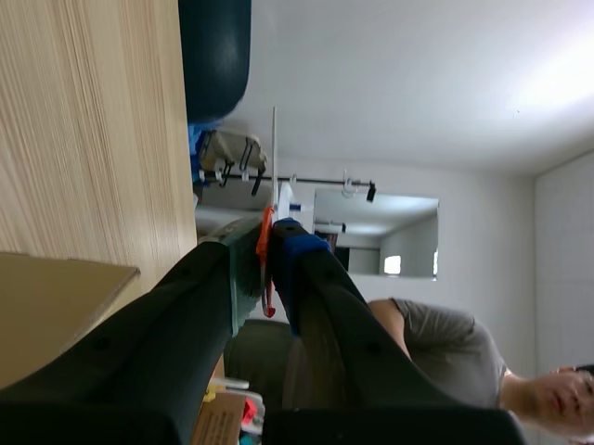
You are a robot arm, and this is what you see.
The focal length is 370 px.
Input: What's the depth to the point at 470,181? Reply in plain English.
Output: Relative to the camera, the point at 470,181 sits at a depth of 261 centimetres.
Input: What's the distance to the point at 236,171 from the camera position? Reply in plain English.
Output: The image puts the point at 236,171 at a depth of 243 centimetres.
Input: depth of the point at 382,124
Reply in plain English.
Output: From the viewpoint of this photo, the point at 382,124 is 201 centimetres away.
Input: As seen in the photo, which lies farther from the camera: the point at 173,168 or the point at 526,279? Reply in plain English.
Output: Between the point at 173,168 and the point at 526,279, the more distant from the lens is the point at 526,279.
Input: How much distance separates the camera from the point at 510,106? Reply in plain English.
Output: The depth of the point at 510,106 is 171 centimetres.
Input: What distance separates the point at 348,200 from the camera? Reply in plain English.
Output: The point at 348,200 lies at roughly 270 centimetres from the camera.
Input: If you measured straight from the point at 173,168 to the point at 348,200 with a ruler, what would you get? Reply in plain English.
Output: Straight-line distance, the point at 173,168 to the point at 348,200: 229 centimetres.
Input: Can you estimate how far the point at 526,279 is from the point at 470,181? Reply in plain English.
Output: Between the point at 470,181 and the point at 526,279, the distance is 79 centimetres.
